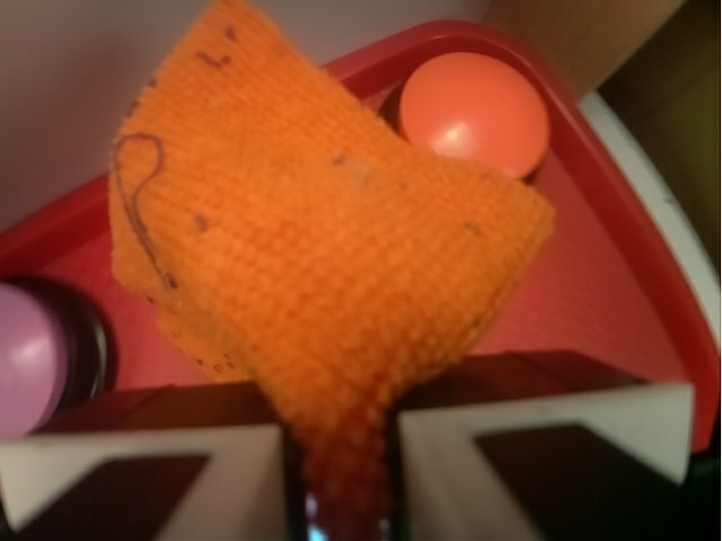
<question>From where this photo was taken, how far away is the domed orange plastic button located at (x=474, y=109)? A rough figure will do.</question>
<answer>The distance between the lens and the domed orange plastic button located at (x=474, y=109) is 168 millimeters.</answer>
<question>From where this photo was taken, how far away is the spot at (x=36, y=202)? A rough figure will do.</question>
<answer>The distance between the lens and the spot at (x=36, y=202) is 164 millimeters.</answer>
<question>From where this photo was taken, how far away is the spot at (x=595, y=196)? A rough figure will do.</question>
<answer>The distance between the lens and the spot at (x=595, y=196) is 197 millimeters.</answer>
<question>From where this photo was taken, how far away is the spot at (x=584, y=61)? A rough figure will do.</question>
<answer>The distance between the lens and the spot at (x=584, y=61) is 180 millimeters.</answer>
<question>From where this photo was taken, how far away is the spot at (x=628, y=82)? A rough figure will do.</question>
<answer>The distance between the lens and the spot at (x=628, y=82) is 216 millimeters.</answer>
<question>From where this photo was taken, how far away is the spot at (x=684, y=33)? A rough figure will do.</question>
<answer>The distance between the lens and the spot at (x=684, y=33) is 174 millimeters.</answer>
